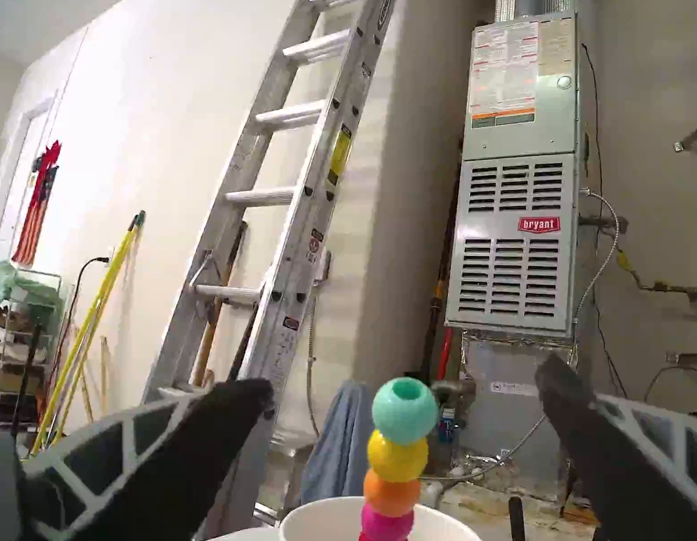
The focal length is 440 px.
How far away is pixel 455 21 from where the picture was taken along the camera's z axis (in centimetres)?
195.4

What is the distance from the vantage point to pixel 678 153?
1.608 metres

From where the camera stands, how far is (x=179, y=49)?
7.802ft

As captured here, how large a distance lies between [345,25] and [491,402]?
1.505 meters

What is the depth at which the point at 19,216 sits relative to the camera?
10.747 feet

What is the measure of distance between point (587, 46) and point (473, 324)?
1.032 metres

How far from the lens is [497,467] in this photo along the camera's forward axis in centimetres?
125.8

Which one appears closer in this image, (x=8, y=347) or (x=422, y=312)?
(x=422, y=312)

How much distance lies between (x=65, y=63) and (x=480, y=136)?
3.713 m

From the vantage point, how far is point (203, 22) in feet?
7.579

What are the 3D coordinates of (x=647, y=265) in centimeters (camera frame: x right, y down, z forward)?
(119.3, -2.4, 158.9)

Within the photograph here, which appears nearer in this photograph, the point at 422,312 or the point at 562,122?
the point at 562,122

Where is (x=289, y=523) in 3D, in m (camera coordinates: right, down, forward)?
(-0.026, 0.107, 0.181)

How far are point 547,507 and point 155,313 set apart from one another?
1742 mm

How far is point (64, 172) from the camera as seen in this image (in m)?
2.898

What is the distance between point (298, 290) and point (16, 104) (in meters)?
4.558

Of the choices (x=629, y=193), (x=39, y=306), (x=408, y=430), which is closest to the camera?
(x=408, y=430)

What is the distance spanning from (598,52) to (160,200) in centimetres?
223.6

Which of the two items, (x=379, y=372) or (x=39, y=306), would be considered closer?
(x=379, y=372)

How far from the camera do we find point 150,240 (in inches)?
84.18

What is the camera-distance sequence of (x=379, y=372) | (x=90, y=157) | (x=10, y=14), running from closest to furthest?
(x=379, y=372) < (x=90, y=157) < (x=10, y=14)

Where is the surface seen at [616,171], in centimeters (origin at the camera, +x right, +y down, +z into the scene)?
(115.8, -43.7, 174.2)

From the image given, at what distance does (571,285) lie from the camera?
3.556ft
